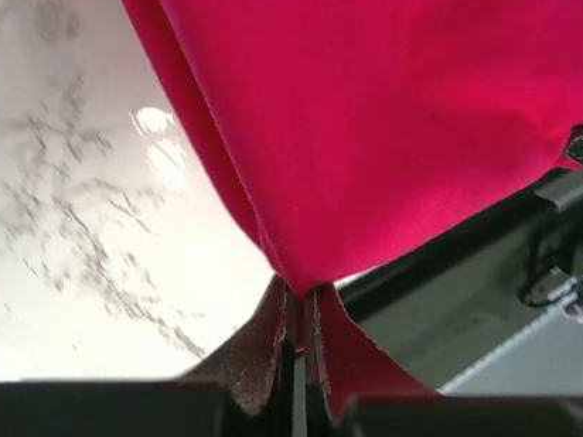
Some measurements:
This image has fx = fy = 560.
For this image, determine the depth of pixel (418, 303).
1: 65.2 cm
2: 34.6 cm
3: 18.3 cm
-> 2
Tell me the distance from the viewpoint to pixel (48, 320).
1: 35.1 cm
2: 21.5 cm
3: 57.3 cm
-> 2
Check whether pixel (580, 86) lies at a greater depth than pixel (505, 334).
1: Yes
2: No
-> 2
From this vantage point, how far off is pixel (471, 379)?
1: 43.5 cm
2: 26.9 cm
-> 1
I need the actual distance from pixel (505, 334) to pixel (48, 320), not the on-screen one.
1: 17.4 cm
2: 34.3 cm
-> 2
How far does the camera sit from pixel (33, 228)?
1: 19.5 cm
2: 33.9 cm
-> 1
